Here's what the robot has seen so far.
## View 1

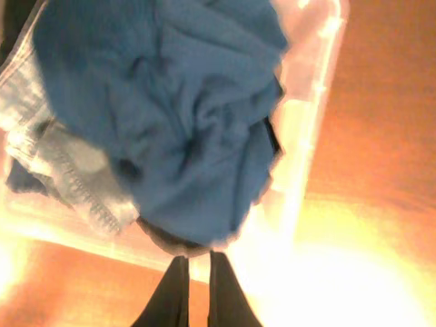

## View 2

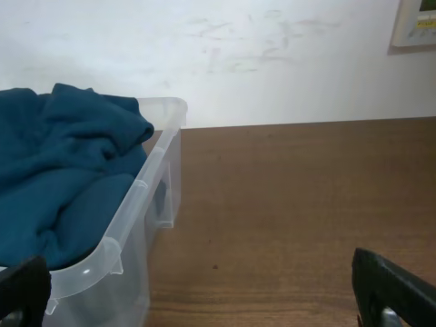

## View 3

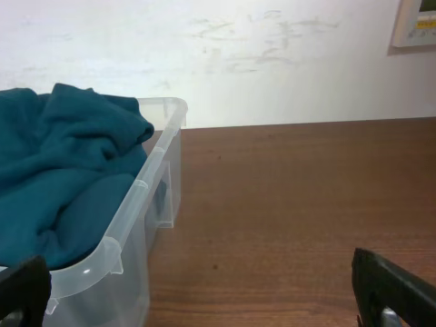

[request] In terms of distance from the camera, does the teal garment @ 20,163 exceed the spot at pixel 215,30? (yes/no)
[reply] No
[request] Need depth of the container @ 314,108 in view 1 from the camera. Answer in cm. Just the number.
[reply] 26.6
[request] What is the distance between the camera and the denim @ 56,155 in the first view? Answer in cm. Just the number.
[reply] 27.7
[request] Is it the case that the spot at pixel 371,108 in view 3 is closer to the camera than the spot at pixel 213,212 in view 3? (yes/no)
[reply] No
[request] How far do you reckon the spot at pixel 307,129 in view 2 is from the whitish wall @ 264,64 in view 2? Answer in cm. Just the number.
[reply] 15.5
